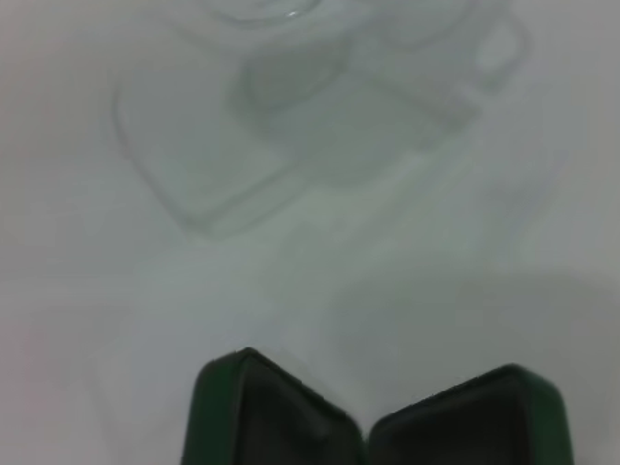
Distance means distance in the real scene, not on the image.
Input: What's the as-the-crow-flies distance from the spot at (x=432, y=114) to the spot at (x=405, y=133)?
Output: 1.4 cm
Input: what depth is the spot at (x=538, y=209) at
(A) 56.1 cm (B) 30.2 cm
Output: (B)
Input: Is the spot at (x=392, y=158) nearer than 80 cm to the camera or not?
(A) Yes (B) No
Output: (A)
